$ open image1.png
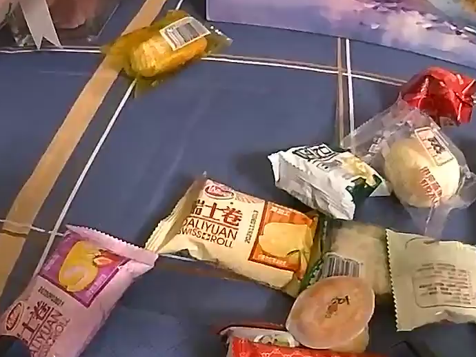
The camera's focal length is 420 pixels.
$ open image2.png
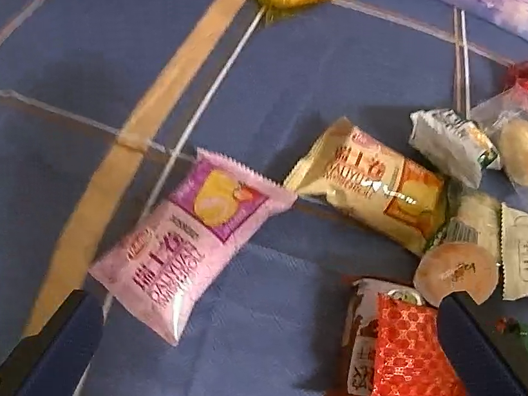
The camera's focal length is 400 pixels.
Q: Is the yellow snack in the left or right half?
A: Right.
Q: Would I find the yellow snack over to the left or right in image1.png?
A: Left.
